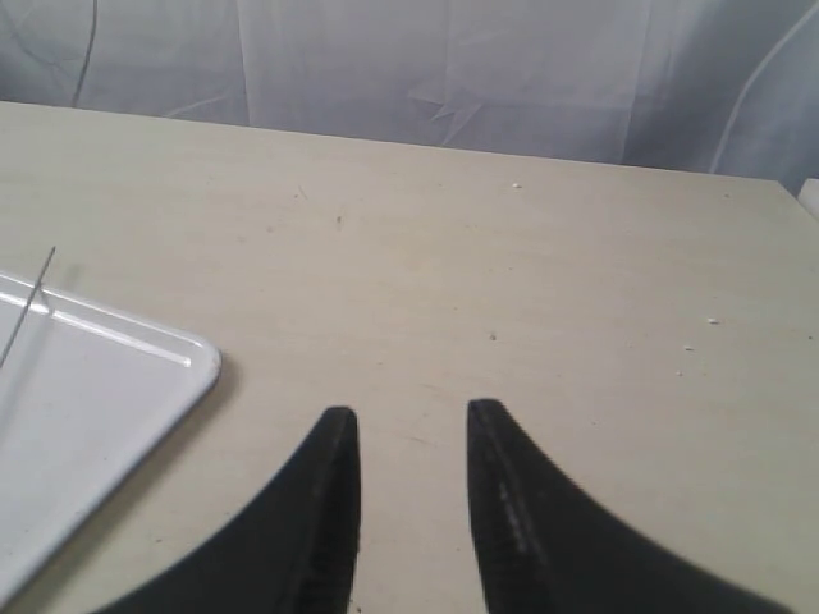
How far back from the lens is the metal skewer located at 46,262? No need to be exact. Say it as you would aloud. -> Forty-seven centimetres
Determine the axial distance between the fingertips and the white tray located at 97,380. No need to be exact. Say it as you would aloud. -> Twenty-two centimetres
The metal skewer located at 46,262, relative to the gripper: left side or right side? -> Left
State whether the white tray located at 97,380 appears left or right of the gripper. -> Left
